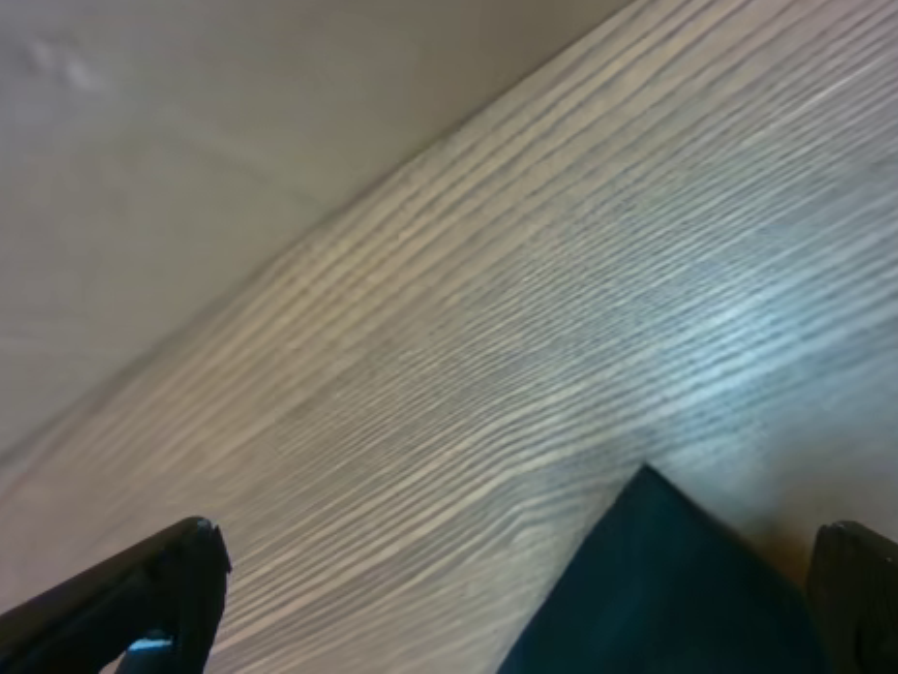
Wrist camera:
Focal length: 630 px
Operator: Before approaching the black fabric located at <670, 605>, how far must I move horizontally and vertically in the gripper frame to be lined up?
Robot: right 5.4 centimetres; down 11.0 centimetres
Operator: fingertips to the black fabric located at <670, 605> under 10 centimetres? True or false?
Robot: false
